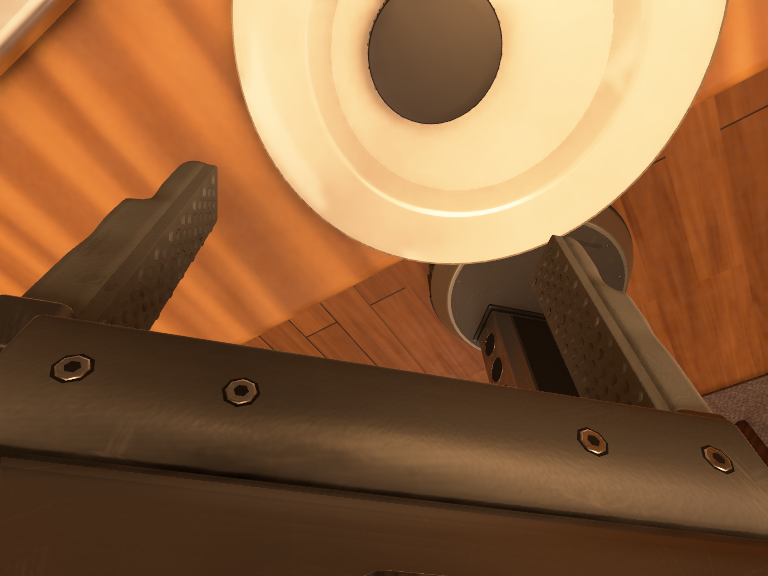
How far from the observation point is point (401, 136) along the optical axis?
0.924 ft

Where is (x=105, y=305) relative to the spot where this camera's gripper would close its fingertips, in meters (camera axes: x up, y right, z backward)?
(-0.024, -0.053, 0.068)

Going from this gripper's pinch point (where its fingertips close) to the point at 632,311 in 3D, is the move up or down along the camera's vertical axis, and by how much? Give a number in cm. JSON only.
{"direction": "down", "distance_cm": 2.7}

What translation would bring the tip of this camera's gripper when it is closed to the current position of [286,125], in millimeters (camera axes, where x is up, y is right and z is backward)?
(76, -59, -115)

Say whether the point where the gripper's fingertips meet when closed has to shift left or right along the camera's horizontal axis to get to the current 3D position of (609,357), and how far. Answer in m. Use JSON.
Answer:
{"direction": "right", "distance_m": 0.055}

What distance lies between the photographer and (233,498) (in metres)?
0.048

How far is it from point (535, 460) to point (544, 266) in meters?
0.104

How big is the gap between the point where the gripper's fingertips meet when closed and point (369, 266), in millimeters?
193

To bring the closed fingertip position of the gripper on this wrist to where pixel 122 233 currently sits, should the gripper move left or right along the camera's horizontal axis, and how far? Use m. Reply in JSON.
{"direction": "left", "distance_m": 0.059}

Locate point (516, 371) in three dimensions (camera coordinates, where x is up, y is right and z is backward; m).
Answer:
(-0.194, 0.308, -1.042)

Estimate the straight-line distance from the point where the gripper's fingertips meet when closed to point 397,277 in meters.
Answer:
1.331

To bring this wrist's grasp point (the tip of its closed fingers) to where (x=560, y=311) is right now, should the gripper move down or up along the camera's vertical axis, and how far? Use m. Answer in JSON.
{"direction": "down", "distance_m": 0.028}

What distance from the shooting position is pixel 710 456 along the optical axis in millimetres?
68

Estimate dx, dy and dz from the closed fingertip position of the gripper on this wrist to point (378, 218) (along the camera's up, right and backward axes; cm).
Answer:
(2.6, -0.5, -15.2)

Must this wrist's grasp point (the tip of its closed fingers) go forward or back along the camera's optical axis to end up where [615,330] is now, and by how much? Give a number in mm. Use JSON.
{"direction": "back", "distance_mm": 37}

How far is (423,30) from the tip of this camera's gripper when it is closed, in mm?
142

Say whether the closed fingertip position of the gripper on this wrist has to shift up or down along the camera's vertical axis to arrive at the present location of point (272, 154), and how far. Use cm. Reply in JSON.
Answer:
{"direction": "up", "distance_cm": 6.1}

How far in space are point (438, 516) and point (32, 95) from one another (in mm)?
342

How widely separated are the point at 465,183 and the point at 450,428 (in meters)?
0.258

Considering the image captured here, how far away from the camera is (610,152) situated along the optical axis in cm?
27.7
